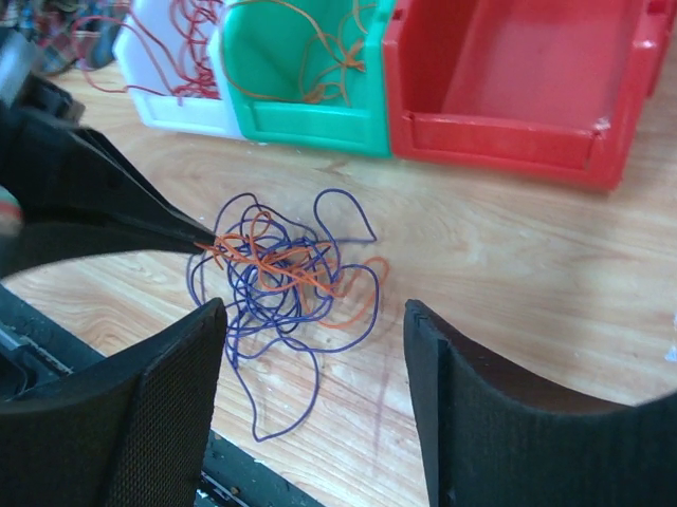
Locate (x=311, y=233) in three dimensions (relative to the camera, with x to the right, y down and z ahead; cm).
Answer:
(-1.9, -1.4, 31.9)

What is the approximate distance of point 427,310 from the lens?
13.3 cm

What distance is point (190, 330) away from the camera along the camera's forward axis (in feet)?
0.365

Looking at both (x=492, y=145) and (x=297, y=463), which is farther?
(x=297, y=463)

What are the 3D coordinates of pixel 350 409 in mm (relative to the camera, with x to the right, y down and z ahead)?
(7, 94, 274)

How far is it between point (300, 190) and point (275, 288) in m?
0.074

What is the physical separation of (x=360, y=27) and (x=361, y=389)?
10.31 inches

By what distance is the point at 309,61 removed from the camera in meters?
0.352

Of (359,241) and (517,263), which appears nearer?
(517,263)

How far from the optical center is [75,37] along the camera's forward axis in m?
0.510

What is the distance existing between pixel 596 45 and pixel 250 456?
342mm

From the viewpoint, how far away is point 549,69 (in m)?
0.268

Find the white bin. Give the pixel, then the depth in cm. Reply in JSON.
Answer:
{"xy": [144, 79], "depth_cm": 36.8}

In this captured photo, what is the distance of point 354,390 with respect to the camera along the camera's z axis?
276 mm

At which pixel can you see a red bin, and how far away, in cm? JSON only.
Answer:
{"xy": [515, 127], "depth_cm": 22.5}

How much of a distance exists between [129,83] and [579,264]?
1.164 feet

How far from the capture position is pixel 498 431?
0.065 metres

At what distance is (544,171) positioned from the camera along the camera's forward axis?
22.8cm

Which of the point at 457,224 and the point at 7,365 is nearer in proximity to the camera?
the point at 457,224
